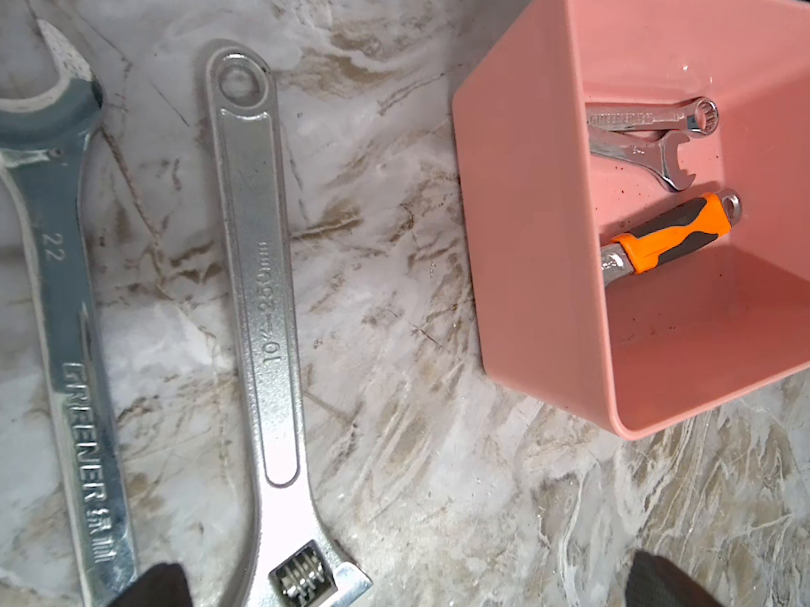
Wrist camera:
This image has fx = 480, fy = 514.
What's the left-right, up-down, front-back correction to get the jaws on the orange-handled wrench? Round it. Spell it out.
right: eighteen centimetres / up: zero centimetres / forward: twenty-two centimetres
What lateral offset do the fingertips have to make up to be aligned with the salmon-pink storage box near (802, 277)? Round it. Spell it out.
right: twenty-four centimetres
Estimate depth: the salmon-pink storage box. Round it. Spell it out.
twenty-nine centimetres
